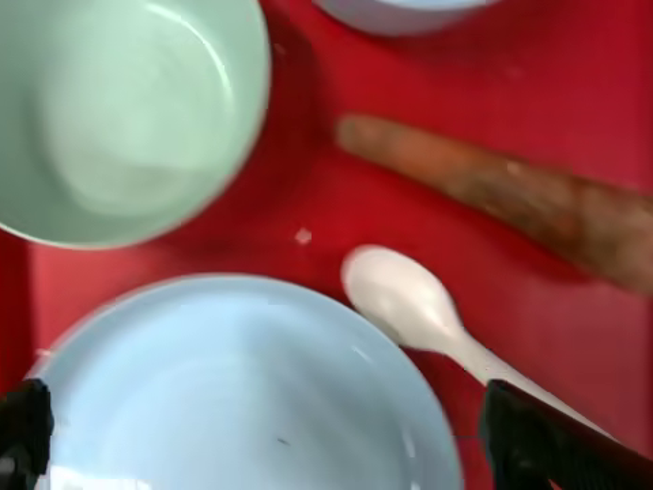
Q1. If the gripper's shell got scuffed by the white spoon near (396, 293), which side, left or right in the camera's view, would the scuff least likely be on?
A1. left

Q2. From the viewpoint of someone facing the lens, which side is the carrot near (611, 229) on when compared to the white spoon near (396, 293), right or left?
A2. left

